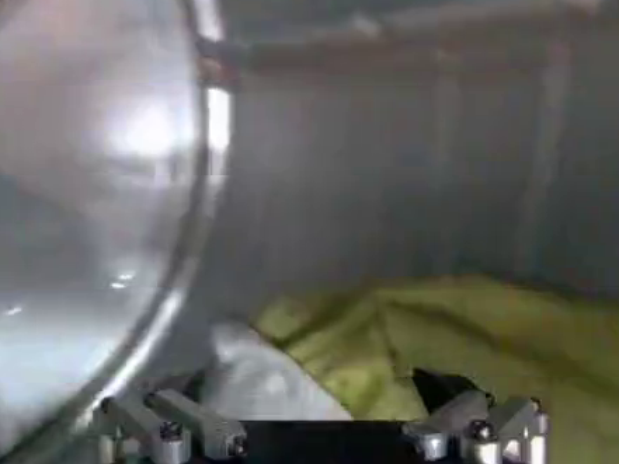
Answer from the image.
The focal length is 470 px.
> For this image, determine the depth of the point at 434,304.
That's 10.8 inches.
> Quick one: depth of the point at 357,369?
11.2 inches.
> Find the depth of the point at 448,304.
I'd say 10.6 inches.
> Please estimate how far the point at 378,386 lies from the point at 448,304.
It's about 2.5 inches.
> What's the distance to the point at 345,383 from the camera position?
Its depth is about 11.2 inches.
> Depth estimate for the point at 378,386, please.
Estimated at 10.9 inches.
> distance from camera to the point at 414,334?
Depth: 10.6 inches.
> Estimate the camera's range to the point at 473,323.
It's roughly 10.3 inches from the lens.
